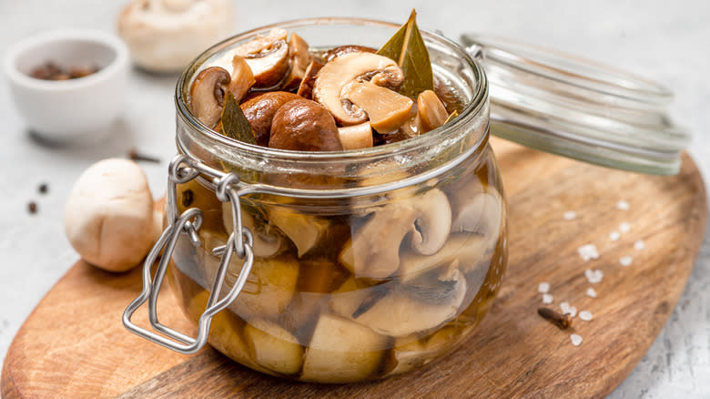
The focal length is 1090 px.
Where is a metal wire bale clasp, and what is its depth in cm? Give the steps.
Position in the image: (168, 244)
Edge pixels: (168, 346), (214, 169)
Size in pixels = √((214 - 168)² + (346 - 169)²) = 183 px
True size ≈ 5.3 cm
Distance = focal length · true size / size in pixels = 1090 · 5.3 / 183 = 31.6 cm
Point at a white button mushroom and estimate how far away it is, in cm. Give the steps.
Position in the image: (110, 215)
Edge pixels: (111, 158), (111, 271)
Size in pixels = 271 - 158 = 113 px
True size ≈ 4.1 cm
Distance = focal length · true size / size in pixels = 1090 · 4.1 / 113 = 39.5 cm
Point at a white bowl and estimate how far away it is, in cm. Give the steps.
Position in the image: (71, 94)
Edge pixels: (10, 89), (127, 76)
Size in pixels = √((127 - 10)² + (89 - 76)²) = 118 px
True size ≈ 5.8 cm
Distance = focal length · true size / size in pixels = 1090 · 5.8 / 118 = 53.6 cm
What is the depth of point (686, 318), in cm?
41.6
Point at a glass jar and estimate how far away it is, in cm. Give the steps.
Position in the image: (337, 234)
Edge pixels: (126, 311), (501, 182)
Size in pixels = √((501 - 126)² + (311 - 182)²) = 397 px
True size ≈ 11.8 cm
Distance = focal length · true size / size in pixels = 1090 · 11.8 / 397 = 32.4 cm
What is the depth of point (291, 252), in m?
0.32
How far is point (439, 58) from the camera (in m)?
0.37
